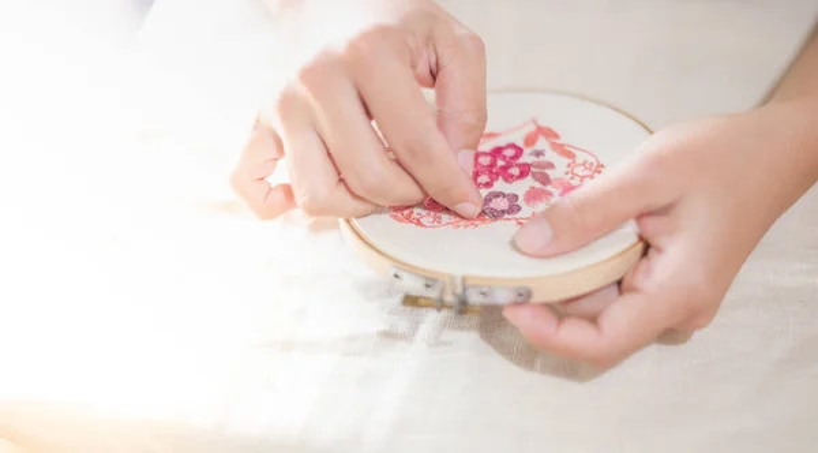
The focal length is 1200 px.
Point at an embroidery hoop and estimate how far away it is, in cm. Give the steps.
Pixel: (501, 284)
Edges: (400, 284), (650, 131)
Apparent size = √((650 - 400)² + (284 - 131)²) = 293 px
Physical size ≈ 11.7 cm
Depth = focal length · physical size / apparent size = 1200 · 11.7 / 293 = 47.9 cm
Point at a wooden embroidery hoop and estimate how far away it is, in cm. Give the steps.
Pixel: (495, 287)
Edges: (378, 273), (637, 235)
Apparent size = √((637 - 378)² + (273 - 235)²) = 262 px
Physical size ≈ 10.4 cm
Depth = focal length · physical size / apparent size = 1200 · 10.4 / 262 = 47.6 cm
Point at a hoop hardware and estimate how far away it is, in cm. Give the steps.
Pixel: (457, 291)
Edges: (391, 277), (529, 300)
Apparent size = √((529 - 391)² + (300 - 277)²) = 140 px
Physical size ≈ 5.6 cm
Depth = focal length · physical size / apparent size = 1200 · 5.6 / 140 = 48.0 cm
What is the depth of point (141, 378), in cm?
49.3
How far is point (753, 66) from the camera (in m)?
0.641
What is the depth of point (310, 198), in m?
0.499
